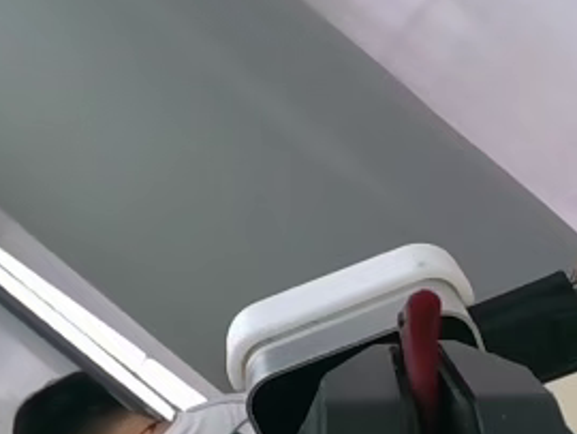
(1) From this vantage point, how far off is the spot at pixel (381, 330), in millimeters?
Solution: 149 millimeters
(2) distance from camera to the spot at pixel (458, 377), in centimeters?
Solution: 7.9 centimeters
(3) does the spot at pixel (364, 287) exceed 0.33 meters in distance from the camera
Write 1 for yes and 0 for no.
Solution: 0
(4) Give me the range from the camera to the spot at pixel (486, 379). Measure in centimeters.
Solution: 7.7 centimeters
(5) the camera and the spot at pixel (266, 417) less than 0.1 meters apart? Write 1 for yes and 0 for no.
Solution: 0
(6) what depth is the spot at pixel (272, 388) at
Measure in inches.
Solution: 6.0 inches
